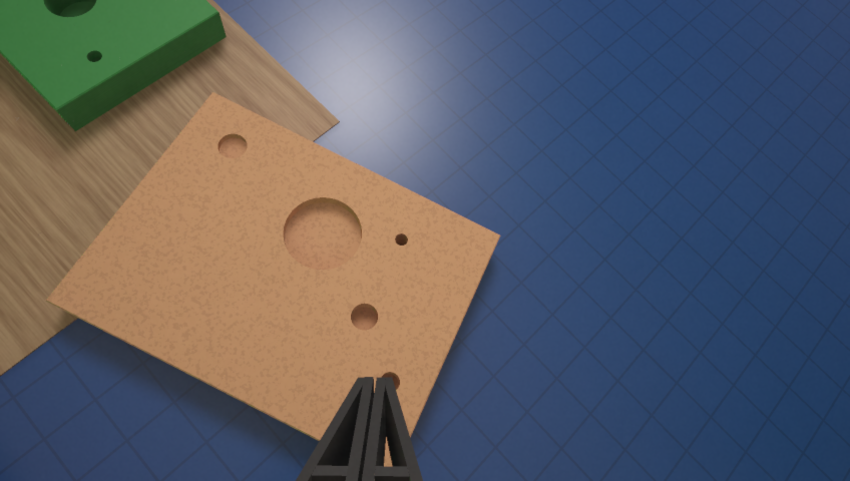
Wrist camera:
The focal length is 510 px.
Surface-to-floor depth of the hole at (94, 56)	0.5 cm
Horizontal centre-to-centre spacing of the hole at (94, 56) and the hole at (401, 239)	15.9 cm
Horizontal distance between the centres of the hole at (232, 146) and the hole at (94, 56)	7.4 cm
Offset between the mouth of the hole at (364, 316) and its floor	0.7 cm
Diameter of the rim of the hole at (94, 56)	0.6 cm
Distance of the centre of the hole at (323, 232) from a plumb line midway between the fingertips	7.6 cm
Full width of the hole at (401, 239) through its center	0.6 cm
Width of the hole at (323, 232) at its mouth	3.3 cm
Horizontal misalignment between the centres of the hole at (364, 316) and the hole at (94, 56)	16.7 cm
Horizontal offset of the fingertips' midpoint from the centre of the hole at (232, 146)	12.8 cm
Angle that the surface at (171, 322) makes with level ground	0°
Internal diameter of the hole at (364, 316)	1.1 cm
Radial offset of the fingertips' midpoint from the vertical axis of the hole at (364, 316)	3.7 cm
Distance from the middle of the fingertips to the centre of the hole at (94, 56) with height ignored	19.5 cm
